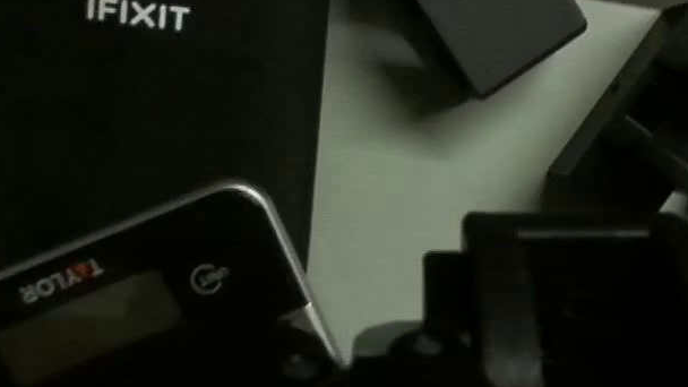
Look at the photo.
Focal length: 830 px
**Question:** What is the distance between the camera and the black iFixit case at pixel (x=134, y=118) (m)? Digits only.
**Answer:** 0.298

**Question:** distance from camera to the Taylor scale at pixel (x=88, y=320) (m)? Digits only.
**Answer:** 0.297

**Question:** How far does the camera sit from the spot at pixel (x=74, y=110) (m)? Digits only.
**Answer:** 0.298

**Question:** Tell me the distance between the black iFixit case at pixel (x=134, y=118) and the Taylor scale at pixel (x=88, y=320). [m] Digits only.
**Answer:** 0.072

